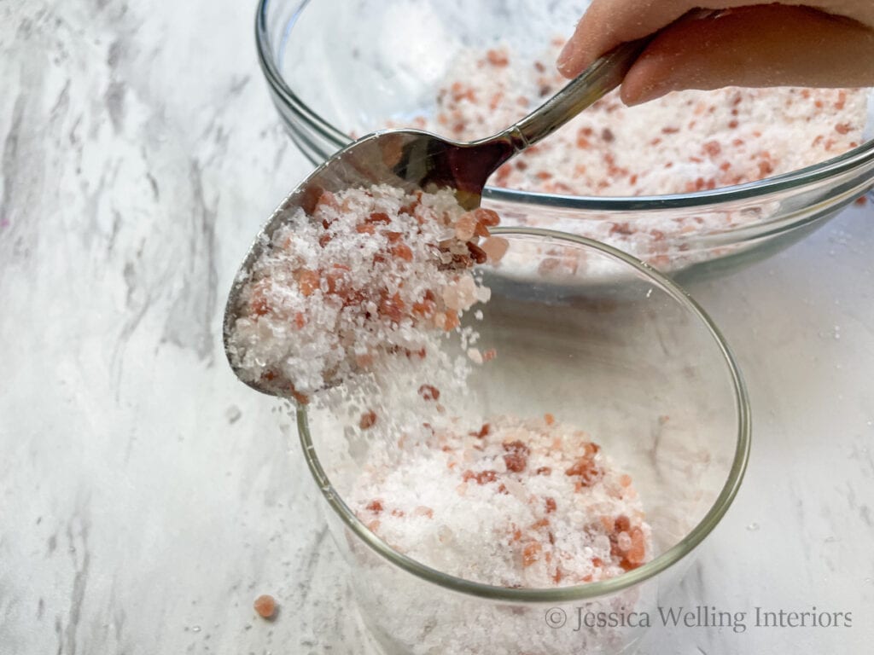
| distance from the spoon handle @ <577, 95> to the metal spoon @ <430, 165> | 3.4 centimetres |
